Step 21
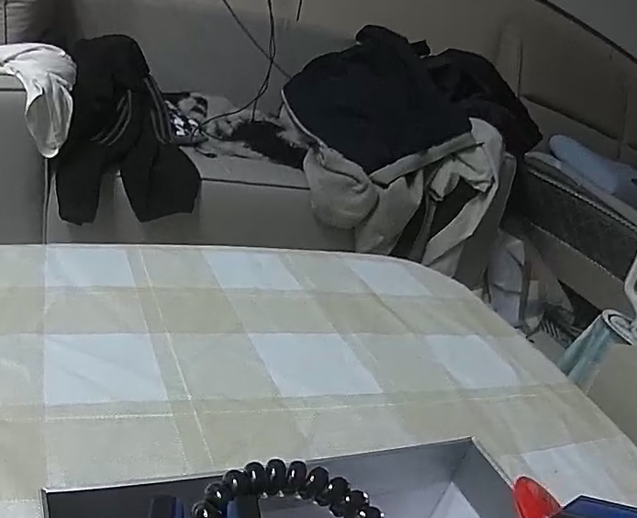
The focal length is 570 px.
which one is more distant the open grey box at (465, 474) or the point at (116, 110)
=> The point at (116, 110) is further away.
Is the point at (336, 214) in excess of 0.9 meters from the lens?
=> yes
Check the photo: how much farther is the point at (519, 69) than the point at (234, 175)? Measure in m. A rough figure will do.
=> The point at (519, 69) is farther by 1.0 meters.
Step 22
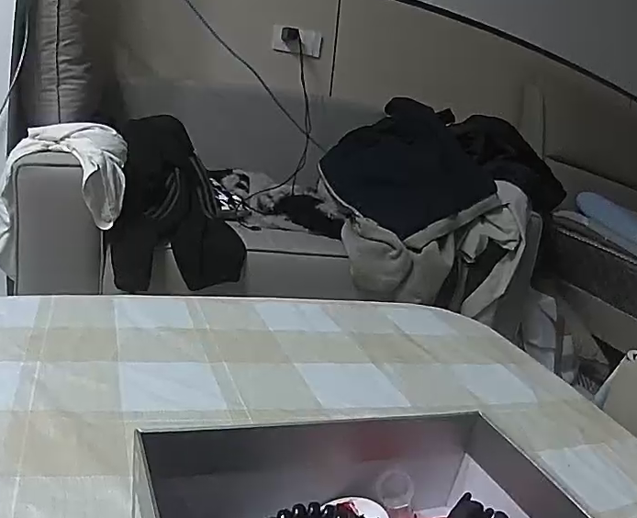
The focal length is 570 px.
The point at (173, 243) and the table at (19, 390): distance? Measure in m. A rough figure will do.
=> Looks like 0.8 meters.
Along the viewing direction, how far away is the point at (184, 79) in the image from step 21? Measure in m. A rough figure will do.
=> Approximately 1.5 meters.
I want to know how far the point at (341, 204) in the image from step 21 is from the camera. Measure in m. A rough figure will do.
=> I'd estimate 1.2 meters.
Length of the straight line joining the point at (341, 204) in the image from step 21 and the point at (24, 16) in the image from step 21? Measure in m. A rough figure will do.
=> Roughly 0.9 meters.
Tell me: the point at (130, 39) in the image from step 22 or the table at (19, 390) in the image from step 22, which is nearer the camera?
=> I'd say the table at (19, 390) in the image from step 22.
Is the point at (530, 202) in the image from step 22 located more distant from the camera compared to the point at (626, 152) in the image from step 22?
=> no
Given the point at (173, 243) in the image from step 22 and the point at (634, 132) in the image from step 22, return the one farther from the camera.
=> Probably the point at (634, 132) in the image from step 22.
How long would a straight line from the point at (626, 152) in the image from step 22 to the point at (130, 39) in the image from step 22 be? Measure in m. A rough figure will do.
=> Around 2.2 meters.
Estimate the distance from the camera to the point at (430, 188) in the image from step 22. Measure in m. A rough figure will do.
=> Roughly 1.4 meters from the viewpoint.
